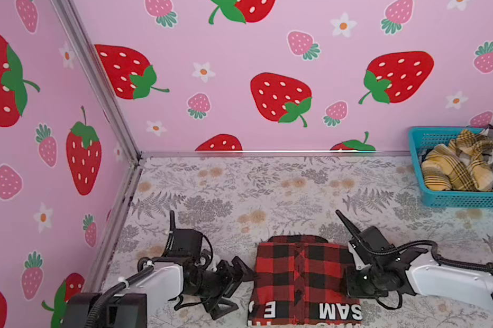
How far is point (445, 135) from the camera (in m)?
1.174
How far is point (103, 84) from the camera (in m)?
1.039
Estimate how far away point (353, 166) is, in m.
1.207
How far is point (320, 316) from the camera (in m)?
0.858
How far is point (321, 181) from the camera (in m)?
1.170
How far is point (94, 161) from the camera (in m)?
1.054
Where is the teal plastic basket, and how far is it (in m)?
(457, 168), 1.058 m
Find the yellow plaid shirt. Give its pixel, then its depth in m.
(462, 165), 1.059 m
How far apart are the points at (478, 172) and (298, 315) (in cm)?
62.3
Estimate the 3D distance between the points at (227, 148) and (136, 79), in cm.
34.2
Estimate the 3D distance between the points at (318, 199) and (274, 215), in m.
0.137
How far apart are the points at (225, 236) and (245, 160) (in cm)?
27.8
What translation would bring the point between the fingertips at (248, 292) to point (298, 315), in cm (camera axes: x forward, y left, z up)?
-4.9, -11.7, -3.9
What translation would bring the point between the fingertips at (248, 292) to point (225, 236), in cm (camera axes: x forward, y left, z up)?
14.7, 8.2, 11.4
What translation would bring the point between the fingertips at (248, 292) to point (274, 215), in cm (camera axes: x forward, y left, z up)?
18.2, -5.1, 17.0
